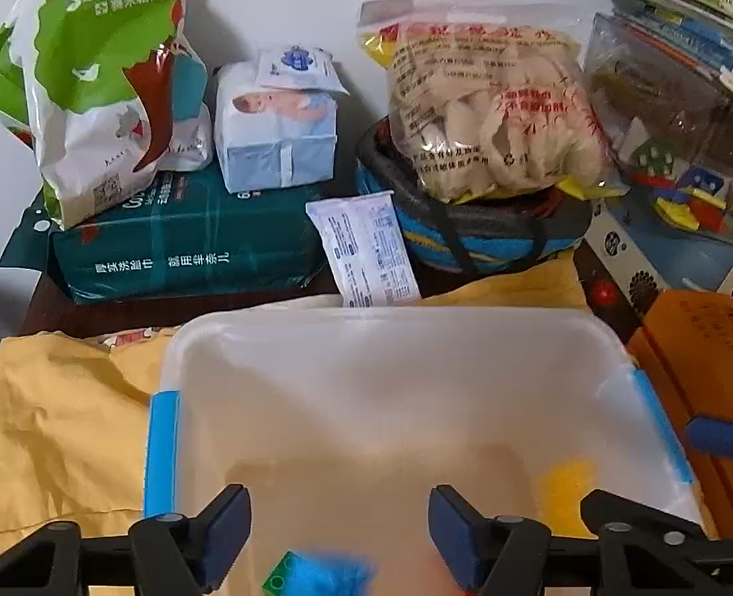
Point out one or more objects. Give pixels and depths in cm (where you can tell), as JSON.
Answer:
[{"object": "green brick", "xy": [279, 581], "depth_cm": 26.9}, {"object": "blurred blue brick", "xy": [334, 583]}, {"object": "tissue pack", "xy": [277, 126], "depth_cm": 41.2}, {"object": "yellow brick", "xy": [565, 496]}, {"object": "dark green package", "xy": [188, 245], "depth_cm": 44.0}, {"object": "green-and-white bag", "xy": [102, 66], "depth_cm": 34.8}]

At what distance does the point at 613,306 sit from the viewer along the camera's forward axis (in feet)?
1.815

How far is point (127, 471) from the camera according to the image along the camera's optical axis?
316 millimetres

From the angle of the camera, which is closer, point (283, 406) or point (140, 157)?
point (283, 406)

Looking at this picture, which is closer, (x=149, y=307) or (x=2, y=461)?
(x=2, y=461)

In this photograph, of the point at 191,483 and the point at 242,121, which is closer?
the point at 191,483

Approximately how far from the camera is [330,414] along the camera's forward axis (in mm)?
323

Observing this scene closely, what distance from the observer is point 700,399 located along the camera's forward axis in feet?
1.252

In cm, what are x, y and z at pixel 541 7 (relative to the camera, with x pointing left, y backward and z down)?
(-21.9, -51.5, -37.3)

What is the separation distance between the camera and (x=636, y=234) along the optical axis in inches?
22.25

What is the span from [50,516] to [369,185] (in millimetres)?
405

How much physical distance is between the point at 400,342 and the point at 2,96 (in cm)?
43.0

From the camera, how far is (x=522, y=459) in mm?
371

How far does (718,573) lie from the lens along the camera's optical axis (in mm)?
96

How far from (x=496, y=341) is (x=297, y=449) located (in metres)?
0.160

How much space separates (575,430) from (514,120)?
0.929 feet

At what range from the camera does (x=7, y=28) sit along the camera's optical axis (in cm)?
31.8

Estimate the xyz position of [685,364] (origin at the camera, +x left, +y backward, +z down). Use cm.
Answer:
(-31.2, -40.6, 5.1)
